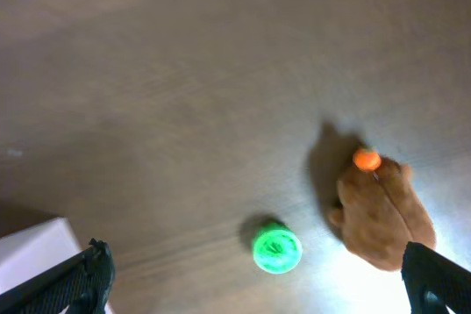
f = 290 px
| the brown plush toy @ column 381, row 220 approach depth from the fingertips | 14.4 cm |
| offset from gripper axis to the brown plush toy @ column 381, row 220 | Right by 12.0 cm, down by 9.4 cm |
